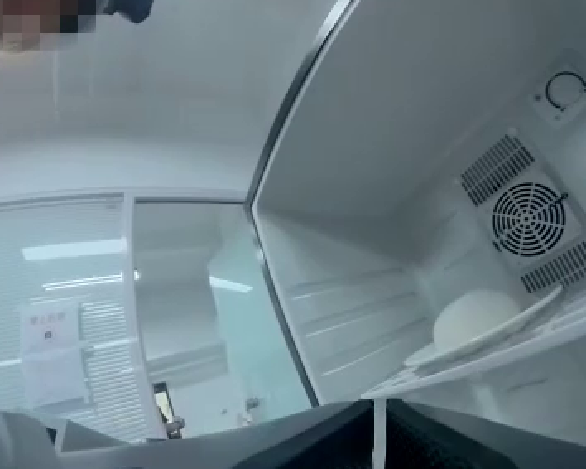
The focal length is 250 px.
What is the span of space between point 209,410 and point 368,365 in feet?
4.953

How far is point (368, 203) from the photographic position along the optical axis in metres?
0.335

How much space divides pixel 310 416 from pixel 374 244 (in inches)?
11.01

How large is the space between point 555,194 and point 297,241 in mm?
285

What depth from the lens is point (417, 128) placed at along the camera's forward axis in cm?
24.2

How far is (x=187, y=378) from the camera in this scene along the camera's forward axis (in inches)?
53.03

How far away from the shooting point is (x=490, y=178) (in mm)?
232

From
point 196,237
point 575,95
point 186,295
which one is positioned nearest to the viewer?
point 575,95

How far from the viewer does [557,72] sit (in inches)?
6.03

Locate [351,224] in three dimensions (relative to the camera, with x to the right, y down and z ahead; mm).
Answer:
(79, -15, 342)

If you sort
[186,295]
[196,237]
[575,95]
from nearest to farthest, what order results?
[575,95] < [186,295] < [196,237]

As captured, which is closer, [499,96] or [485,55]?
[485,55]

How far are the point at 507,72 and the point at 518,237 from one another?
179 mm

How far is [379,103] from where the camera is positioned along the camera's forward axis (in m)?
0.214

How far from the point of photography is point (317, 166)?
10.53 inches

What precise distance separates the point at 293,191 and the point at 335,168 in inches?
2.06

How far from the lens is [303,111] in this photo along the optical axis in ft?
0.704

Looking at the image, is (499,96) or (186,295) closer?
(499,96)

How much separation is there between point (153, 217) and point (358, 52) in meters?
1.863

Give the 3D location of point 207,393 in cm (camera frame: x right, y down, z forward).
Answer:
(-56.0, 89.8, 135.6)

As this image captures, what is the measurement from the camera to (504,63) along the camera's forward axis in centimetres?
17.2

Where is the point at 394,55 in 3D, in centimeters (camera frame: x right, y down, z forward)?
(7.0, -14.8, 17.6)
